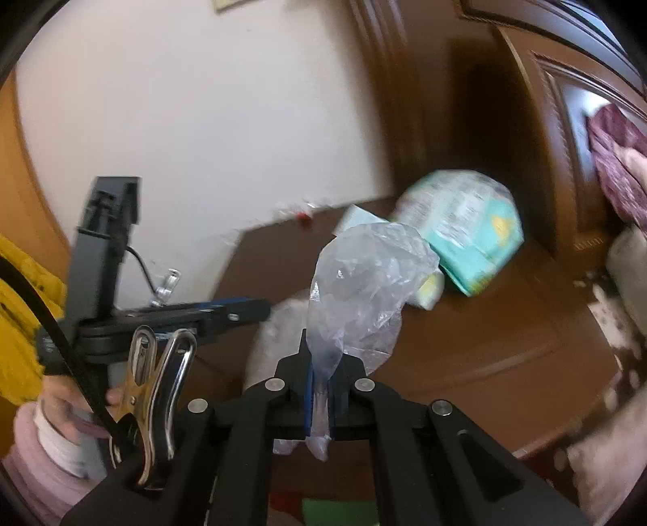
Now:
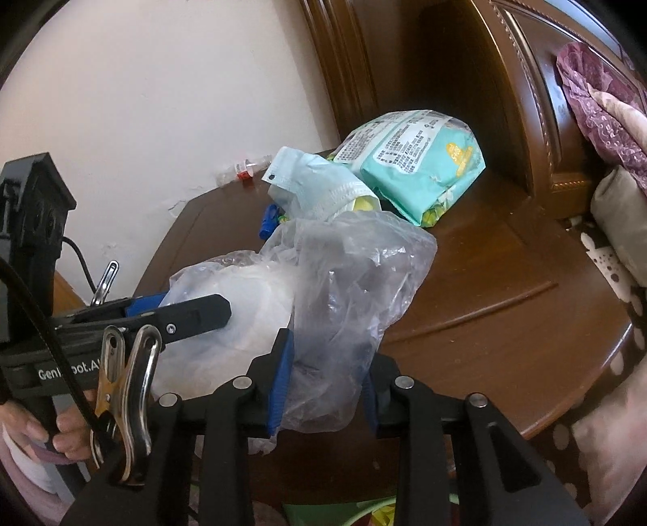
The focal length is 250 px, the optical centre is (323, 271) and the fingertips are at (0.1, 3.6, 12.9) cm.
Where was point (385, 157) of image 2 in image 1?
[445, 230]
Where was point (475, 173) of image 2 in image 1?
[515, 246]
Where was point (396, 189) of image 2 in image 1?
[454, 263]
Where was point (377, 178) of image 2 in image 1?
[439, 252]
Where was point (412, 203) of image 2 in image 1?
[465, 275]
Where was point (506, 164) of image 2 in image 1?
[538, 226]
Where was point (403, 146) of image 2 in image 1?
[459, 220]
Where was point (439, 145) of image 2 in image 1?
[487, 219]
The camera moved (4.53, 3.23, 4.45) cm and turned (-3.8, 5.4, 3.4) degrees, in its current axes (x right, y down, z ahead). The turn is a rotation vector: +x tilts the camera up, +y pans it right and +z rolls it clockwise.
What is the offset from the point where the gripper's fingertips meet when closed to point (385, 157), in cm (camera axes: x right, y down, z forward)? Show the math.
Same point in image 1: (445, 230)
Lens distortion: too large to triangulate
Depth by eye ≈ 18.6 cm
Right of the camera ≈ 5.1 cm
Down from the camera ≈ -9.4 cm
From the fingertips = (right, down, depth) − fingertips = (5.1, -9.4, 18.6) − (0.1, 3.6, 12.9) = (5.0, -13.0, 5.7) cm
Is that point where the fingertips would close? no
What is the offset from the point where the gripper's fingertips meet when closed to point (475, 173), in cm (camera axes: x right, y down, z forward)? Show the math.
Same point in image 1: (515, 246)
Lens distortion: too large to triangulate
Depth by eye ≈ 17.6 cm
Right of the camera ≈ 13.2 cm
Down from the camera ≈ -8.5 cm
From the fingertips = (right, down, depth) − fingertips = (13.2, -8.5, 17.6) − (0.1, 3.6, 12.9) = (13.1, -12.1, 4.7) cm
Is that point where the fingertips would close? no
